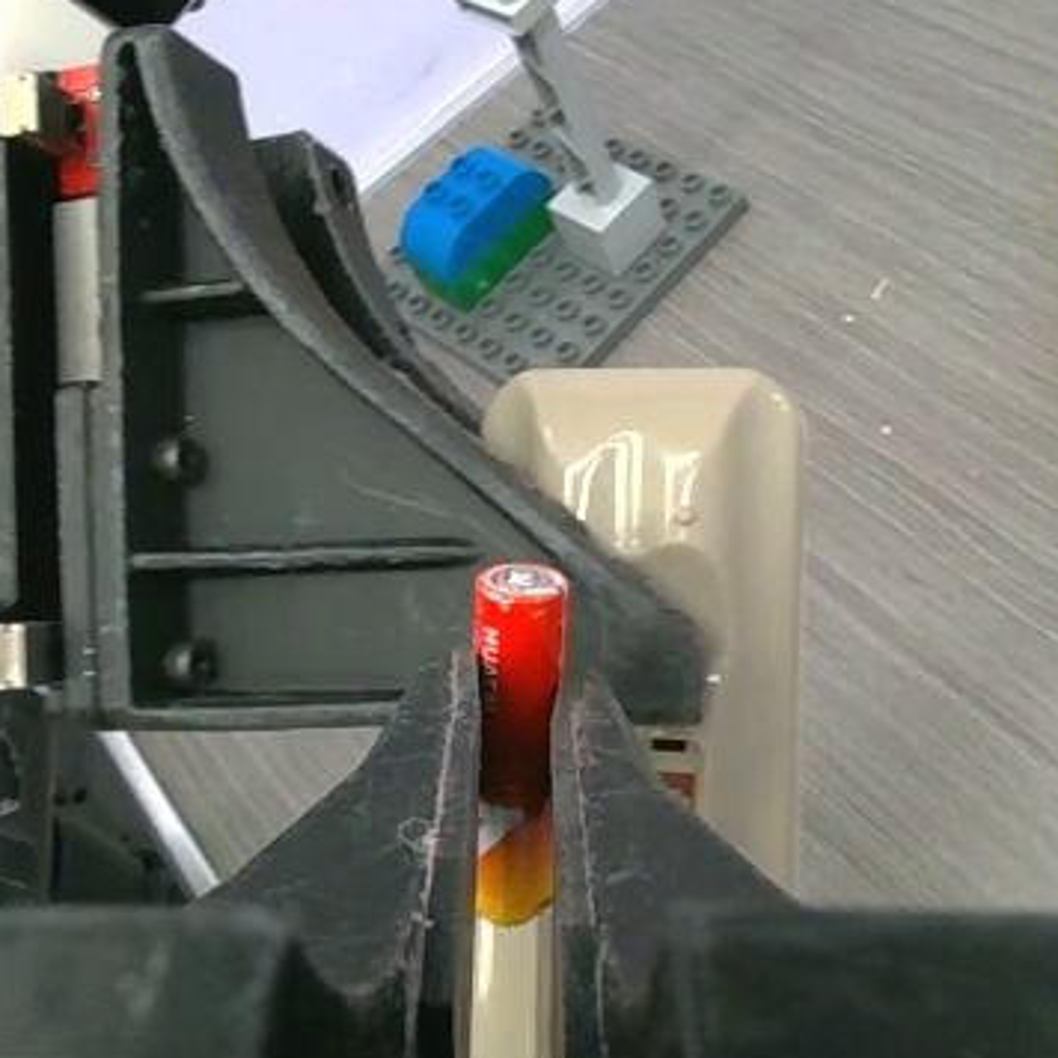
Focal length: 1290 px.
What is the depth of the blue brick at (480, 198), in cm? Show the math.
Real span ≈ 6.3 cm
Edges: (410, 264), (521, 162)
Apparent span = √((521 - 410)² + (264 - 162)²) = 151 px
Distance = focal length × real span / apparent span = 1290 × 6.3 / 151 = 53.8 cm
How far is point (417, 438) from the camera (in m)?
0.182
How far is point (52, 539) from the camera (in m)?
0.187
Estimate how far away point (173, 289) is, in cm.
18.4
